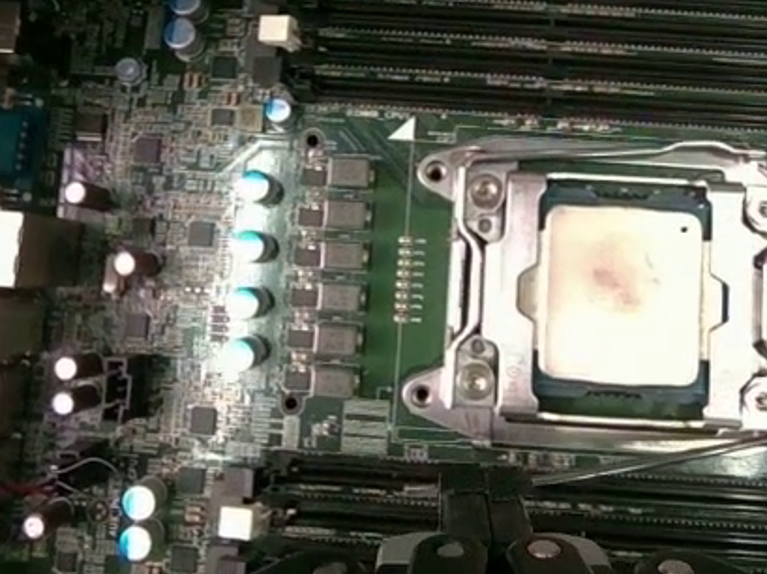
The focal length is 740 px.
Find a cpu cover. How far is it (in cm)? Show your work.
Position in the image: (507, 287)
Edge pixels: (612, 450), (617, 146)
Apparent size = √((617 - 612)² + (450 - 146)²) = 304 px
True size ≈ 7.5 cm
Distance from the camera = focal length × true size / apparent size = 740 × 7.5 / 304 = 18.3 cm
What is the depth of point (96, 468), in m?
0.18
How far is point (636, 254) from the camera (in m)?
0.18
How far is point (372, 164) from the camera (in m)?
0.19
